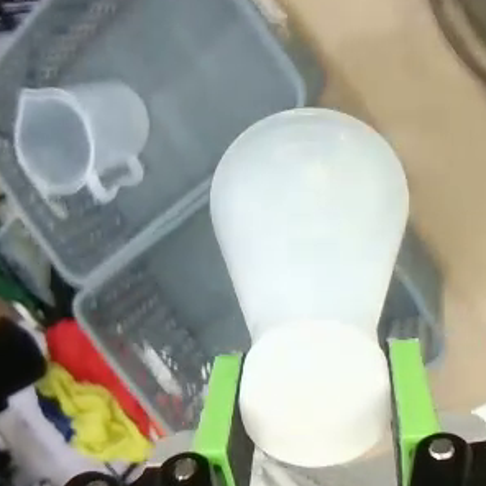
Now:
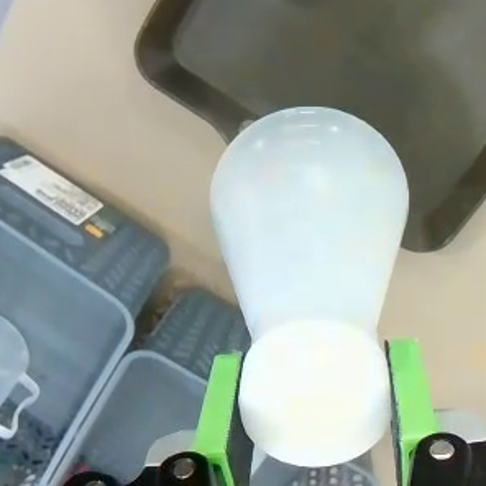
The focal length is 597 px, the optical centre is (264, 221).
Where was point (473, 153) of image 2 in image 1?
out of view
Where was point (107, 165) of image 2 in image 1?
out of view
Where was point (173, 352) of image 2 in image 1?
hidden
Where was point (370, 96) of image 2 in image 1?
out of view
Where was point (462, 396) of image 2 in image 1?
out of view
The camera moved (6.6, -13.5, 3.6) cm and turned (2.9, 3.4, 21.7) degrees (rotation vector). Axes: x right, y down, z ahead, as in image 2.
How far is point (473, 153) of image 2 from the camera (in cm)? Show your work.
Match in image 1: out of view, so can't triangulate
Depth ≈ 44.8 cm
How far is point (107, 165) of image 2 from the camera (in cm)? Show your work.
Match in image 1: out of view, so can't triangulate
Depth ≈ 50.3 cm
